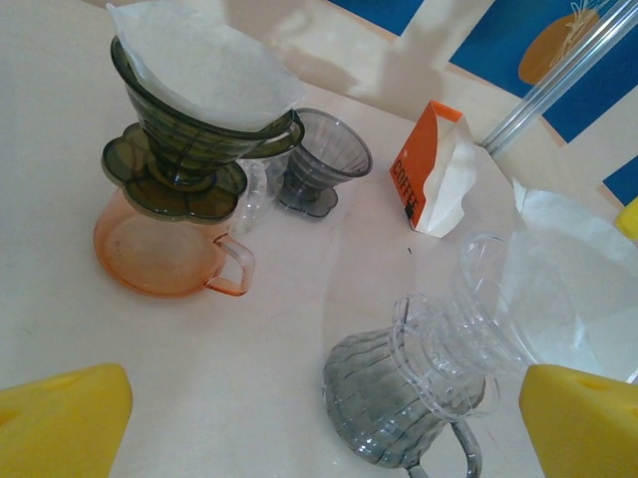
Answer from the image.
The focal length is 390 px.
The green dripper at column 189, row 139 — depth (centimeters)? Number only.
21.0
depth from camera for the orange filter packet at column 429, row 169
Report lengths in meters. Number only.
0.519
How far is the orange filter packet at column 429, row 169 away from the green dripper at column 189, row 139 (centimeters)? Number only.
37.9
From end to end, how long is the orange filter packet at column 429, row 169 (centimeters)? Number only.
17.5
